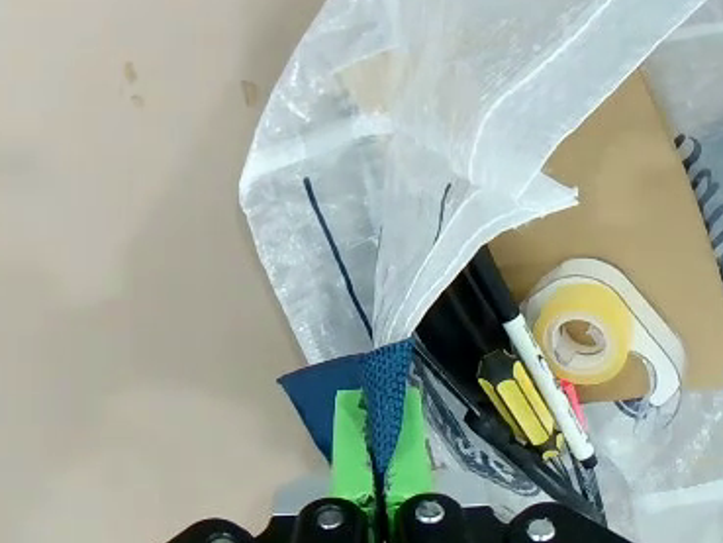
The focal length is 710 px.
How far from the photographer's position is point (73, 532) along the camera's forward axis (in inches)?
12.96

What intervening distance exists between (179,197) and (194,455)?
12.9 cm

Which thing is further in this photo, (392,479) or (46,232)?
(46,232)

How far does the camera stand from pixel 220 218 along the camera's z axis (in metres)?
0.345

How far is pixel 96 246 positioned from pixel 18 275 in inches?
1.67

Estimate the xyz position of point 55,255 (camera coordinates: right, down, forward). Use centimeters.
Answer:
(-14.9, -0.8, 32.4)

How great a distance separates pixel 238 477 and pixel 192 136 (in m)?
0.173

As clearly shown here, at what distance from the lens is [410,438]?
0.444 ft

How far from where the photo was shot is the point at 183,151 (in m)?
0.338

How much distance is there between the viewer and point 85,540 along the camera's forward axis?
330 millimetres

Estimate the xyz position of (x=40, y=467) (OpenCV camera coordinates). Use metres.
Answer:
(-0.164, 0.097, 0.324)

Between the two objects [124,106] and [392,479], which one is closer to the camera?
[392,479]

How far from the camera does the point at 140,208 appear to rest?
0.334m

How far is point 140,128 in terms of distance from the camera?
1.088ft

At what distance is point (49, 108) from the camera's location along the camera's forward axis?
1.046 feet

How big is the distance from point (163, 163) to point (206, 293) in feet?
0.219
